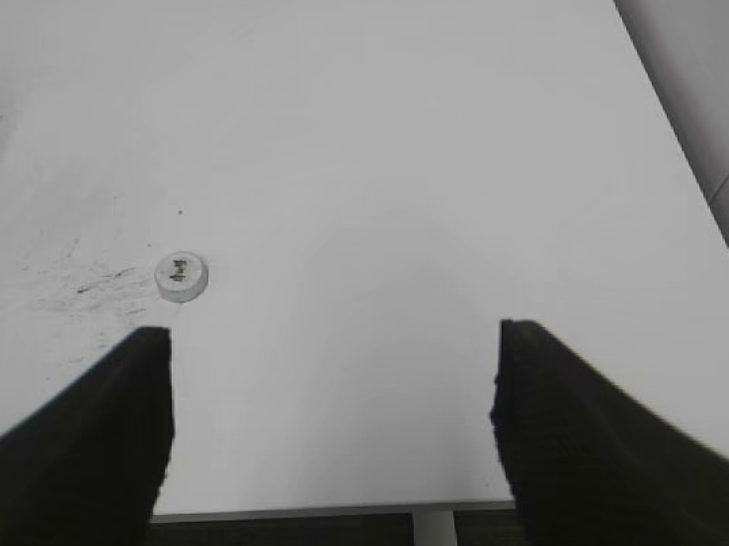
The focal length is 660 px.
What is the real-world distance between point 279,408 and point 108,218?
0.177 metres

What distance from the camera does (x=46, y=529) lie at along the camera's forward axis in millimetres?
72

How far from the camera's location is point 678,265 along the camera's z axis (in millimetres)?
421

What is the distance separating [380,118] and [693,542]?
1.456 ft

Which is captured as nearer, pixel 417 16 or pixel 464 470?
pixel 464 470

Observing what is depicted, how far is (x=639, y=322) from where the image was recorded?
1.312ft

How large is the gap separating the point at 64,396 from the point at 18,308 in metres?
0.344

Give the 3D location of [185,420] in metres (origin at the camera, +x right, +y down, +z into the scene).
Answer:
(-0.096, 0.080, 0.361)

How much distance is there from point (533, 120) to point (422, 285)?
0.547 feet

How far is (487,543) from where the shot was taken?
1025 mm

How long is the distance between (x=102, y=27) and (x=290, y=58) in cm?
16.2

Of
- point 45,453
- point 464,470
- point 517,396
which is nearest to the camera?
point 45,453

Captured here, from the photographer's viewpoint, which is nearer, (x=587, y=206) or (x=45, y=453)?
(x=45, y=453)

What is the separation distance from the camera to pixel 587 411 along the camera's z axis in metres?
0.089

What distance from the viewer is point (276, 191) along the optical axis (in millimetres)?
445

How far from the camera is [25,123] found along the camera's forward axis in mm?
476

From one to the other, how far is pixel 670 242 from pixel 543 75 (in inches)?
6.53

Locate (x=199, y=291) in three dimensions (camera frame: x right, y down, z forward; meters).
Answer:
(-0.100, 0.011, 0.401)

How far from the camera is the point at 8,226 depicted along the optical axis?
427 mm

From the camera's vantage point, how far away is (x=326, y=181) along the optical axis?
45.1cm

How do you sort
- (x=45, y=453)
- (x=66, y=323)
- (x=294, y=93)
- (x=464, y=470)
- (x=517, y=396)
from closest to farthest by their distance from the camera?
(x=45, y=453)
(x=517, y=396)
(x=464, y=470)
(x=66, y=323)
(x=294, y=93)

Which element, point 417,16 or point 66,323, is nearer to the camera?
point 66,323

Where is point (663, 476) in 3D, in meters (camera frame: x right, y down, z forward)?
(0.032, 0.022, 0.075)
